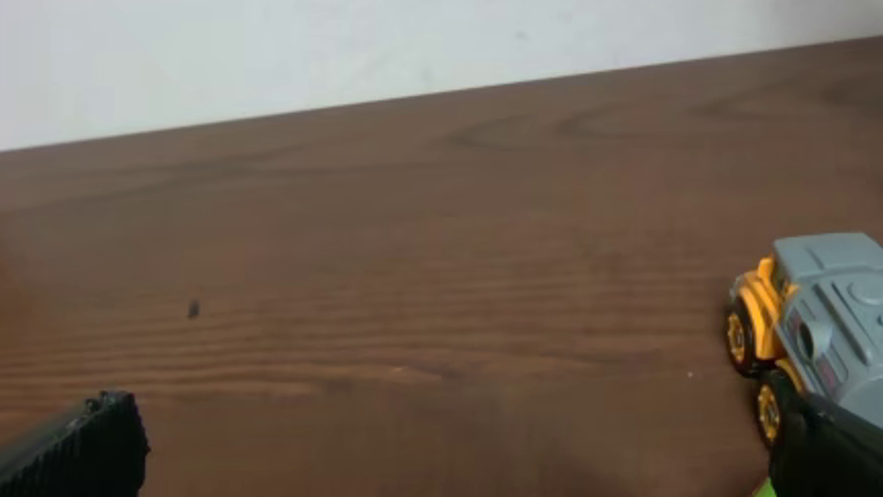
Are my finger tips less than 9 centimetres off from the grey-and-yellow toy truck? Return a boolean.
false

